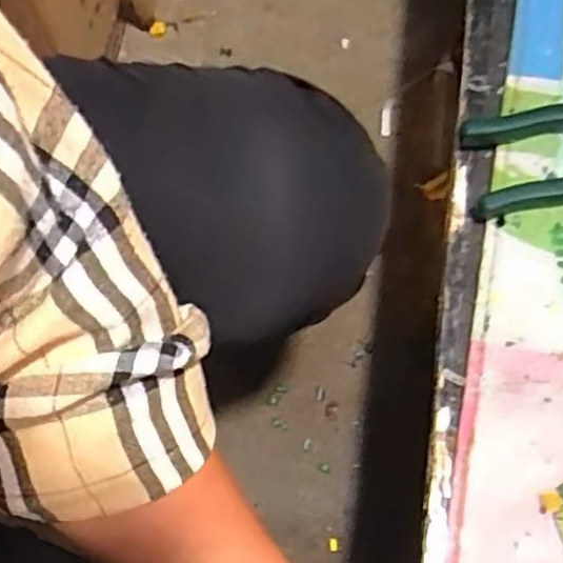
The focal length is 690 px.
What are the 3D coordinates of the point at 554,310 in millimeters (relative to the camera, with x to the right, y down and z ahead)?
(183, 21, 451)

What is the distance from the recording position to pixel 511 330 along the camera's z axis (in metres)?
0.447

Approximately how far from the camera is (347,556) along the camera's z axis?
65.9 cm

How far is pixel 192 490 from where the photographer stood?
0.301 m

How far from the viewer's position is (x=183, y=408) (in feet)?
0.984

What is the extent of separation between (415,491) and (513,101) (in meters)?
0.374

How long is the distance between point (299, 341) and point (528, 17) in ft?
1.213

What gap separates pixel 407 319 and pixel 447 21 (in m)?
0.366

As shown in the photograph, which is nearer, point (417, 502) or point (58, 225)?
point (58, 225)

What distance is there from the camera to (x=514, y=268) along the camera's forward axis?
467mm

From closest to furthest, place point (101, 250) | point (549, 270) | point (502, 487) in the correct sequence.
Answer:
1. point (101, 250)
2. point (502, 487)
3. point (549, 270)

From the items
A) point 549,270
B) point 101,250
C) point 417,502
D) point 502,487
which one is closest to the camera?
point 101,250

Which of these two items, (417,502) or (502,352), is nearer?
(502,352)

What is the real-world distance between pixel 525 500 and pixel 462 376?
89 millimetres

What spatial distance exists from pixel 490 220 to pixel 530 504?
7.66 inches

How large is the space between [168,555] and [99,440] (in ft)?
0.225

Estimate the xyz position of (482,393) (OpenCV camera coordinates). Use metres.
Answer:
(0.132, 0.073, 0.436)

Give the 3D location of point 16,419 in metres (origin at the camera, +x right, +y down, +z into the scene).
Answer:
(-0.106, 0.056, 0.275)

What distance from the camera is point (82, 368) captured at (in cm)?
26.8

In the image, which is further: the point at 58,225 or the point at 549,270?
the point at 549,270

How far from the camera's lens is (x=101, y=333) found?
0.273 m

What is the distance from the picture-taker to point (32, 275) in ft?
0.841

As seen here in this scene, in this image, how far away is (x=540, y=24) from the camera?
538mm
